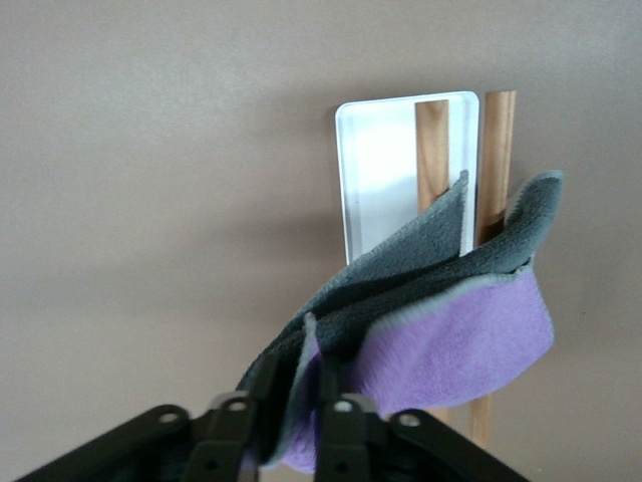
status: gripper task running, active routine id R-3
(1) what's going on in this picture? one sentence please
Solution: a black gripper is holding a grey and purple cloth over some wooden bars and a flat white rectangular item, all against a plain beige-brown surface.
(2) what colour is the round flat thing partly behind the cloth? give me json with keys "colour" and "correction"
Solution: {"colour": "white", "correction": "it's rectangular with rounded corners, not round"}
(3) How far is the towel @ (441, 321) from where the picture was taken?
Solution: 163 mm.
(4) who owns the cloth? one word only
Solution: unknown
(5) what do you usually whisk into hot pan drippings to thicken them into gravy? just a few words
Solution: flour or a cornstarch slurry
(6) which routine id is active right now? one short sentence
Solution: the active routine id is R-3.
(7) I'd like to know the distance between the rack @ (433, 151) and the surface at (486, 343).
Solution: 93 mm.
